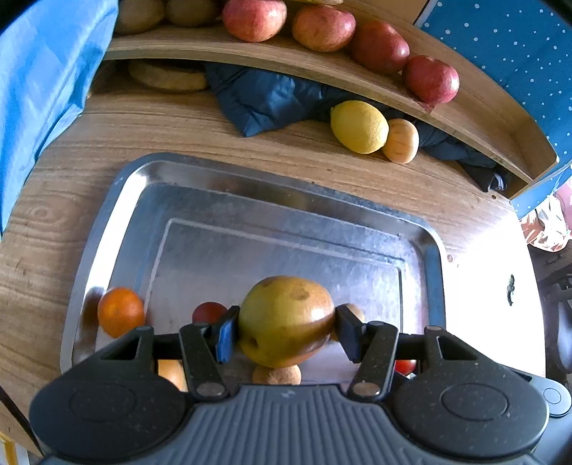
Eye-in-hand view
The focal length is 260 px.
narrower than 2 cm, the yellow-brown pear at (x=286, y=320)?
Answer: Nope.
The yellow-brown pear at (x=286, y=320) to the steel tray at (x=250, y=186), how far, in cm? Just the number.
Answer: 11.6
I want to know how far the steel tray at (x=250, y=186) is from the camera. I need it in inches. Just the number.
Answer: 7.8
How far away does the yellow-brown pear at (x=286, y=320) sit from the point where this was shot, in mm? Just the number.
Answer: 119
